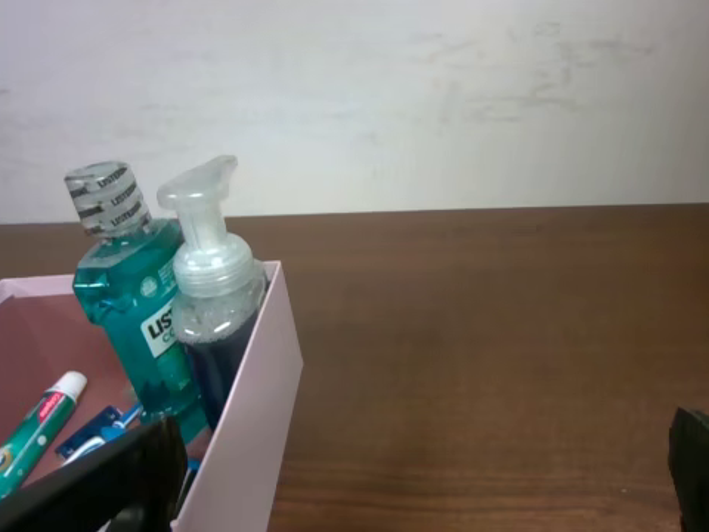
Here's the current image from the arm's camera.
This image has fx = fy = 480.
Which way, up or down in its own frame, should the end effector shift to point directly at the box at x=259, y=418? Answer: Down
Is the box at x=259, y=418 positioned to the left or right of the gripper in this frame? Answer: Left
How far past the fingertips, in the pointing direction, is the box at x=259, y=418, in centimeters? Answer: ~12.9 cm
